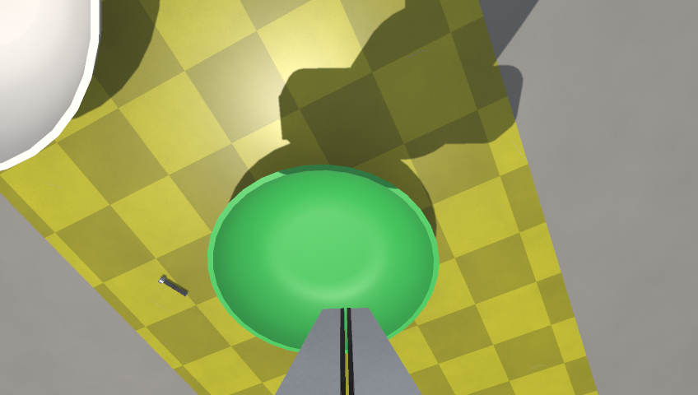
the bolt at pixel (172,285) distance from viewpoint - 252 mm
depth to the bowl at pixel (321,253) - 242 mm
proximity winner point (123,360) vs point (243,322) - point (243,322)
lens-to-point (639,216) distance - 239 mm
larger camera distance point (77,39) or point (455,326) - point (455,326)
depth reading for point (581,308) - 271 mm
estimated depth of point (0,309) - 263 mm
